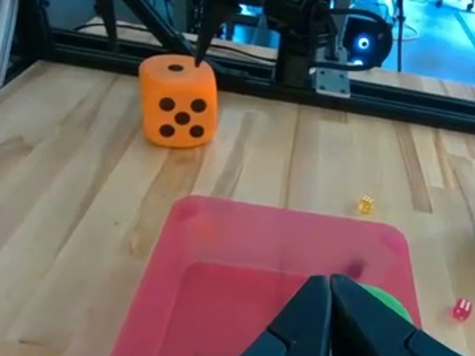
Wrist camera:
Which is further off, the tiny red die near <461, 311> or the orange die near <176, 83>?
Answer: the orange die
How wide do my fingers need to spread to hold the orange die near <176, 83> in inches?
Answer: roughly 3.1 inches
